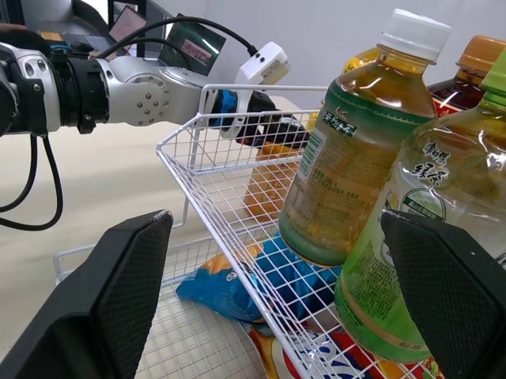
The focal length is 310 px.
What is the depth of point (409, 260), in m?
0.087
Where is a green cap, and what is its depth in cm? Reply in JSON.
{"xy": [494, 79], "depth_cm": 11.4}
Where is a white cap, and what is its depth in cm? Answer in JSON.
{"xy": [413, 35], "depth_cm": 14.0}
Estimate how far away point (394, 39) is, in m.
0.145
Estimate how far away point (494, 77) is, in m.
0.114
